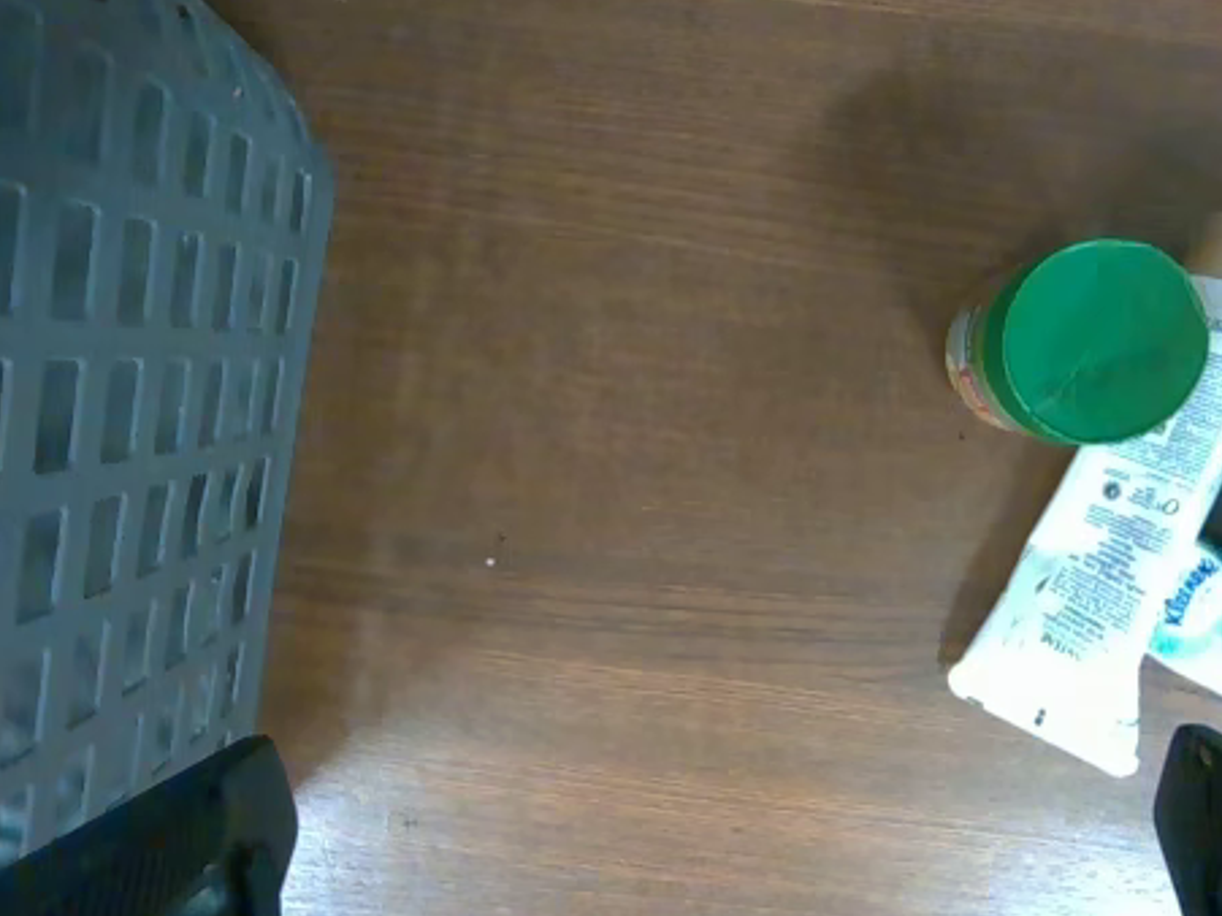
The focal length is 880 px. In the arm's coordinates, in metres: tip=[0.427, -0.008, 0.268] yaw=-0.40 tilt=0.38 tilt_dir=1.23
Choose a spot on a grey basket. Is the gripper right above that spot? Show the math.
Grey basket: at (98, 172)
Where the gripper would land: (746, 502)
Gap right in the image: about -0.149 m
Gap up in the image: about 0.093 m
Image right, in the arm's axes = (cos(yaw), sin(yaw)) = (cos(-0.40), sin(-0.40)) = (0.921, -0.389)
Image up, in the arm's axes = (-sin(yaw), cos(yaw)) = (0.389, 0.921)
Move = gap right * image right + gap up * image up = -0.149 * (0.921, -0.389) + 0.093 * (0.389, 0.921) = (-0.101, 0.144) m
Target = tip + move = (0.427, -0.008) + (-0.101, 0.144) = (0.326, 0.136) m
Distance to move = sqrt((-0.101)^2 + 0.144^2) = 0.176 m
Lined up (within 0.02 m)? 0.176 >= 0.02, so no
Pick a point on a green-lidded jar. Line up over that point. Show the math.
Green-lidded jar: at (1074, 356)
Where the gripper would land: (746, 502)
Gap right in the image: about 0.104 m
Gap up in the image: about 0.057 m
Image right, in the arm's axes = (cos(yaw), sin(yaw)) = (cos(-0.40), sin(-0.40)) = (0.921, -0.389)
Image up, in the arm's axes = (-sin(yaw), cos(yaw)) = (0.389, 0.921)
Move = gap right * image right + gap up * image up = 0.104 * (0.921, -0.389) + 0.057 * (0.389, 0.921) = (0.118, 0.012) m
Target = tip + move = (0.427, -0.008) + (0.118, 0.012) = (0.545, 0.004) m
Distance to move = sqrt(0.118^2 + 0.012^2) = 0.119 m
Lined up before moving (within 0.02 m)? 0.119 >= 0.02, so no
